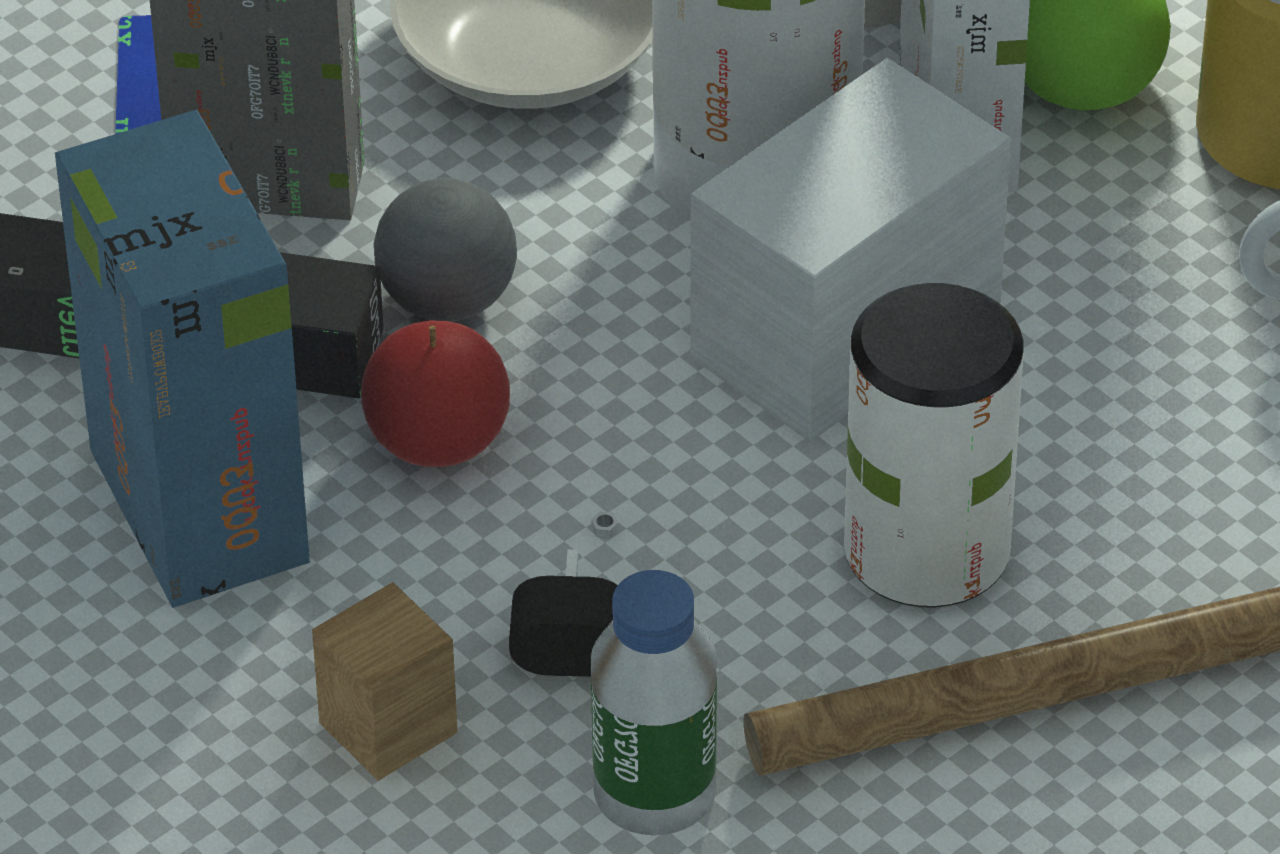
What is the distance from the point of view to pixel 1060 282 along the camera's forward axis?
7.117ft

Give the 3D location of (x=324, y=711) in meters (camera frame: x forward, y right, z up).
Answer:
(1.994, -0.121, -0.109)

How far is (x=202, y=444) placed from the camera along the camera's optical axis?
1989 mm

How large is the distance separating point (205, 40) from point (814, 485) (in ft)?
1.022

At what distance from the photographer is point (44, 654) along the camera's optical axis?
2029 millimetres

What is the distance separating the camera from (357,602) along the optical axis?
2.047 m

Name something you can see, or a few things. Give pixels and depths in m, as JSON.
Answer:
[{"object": "can", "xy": [932, 443], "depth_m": 1.971}, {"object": "bowl", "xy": [524, 46], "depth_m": 2.267}]

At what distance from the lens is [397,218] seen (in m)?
2.123

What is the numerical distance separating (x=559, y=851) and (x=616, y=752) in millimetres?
50

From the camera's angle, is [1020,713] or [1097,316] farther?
[1097,316]

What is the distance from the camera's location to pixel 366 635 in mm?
1962

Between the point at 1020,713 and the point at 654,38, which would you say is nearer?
the point at 1020,713

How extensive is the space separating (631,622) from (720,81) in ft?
1.043

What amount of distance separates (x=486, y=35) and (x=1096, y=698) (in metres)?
0.453

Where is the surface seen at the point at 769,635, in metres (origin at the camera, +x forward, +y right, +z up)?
(2.034, 0.051, -0.082)

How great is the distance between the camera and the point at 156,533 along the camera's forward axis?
79.85 inches

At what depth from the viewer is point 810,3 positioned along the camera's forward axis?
2.100 m
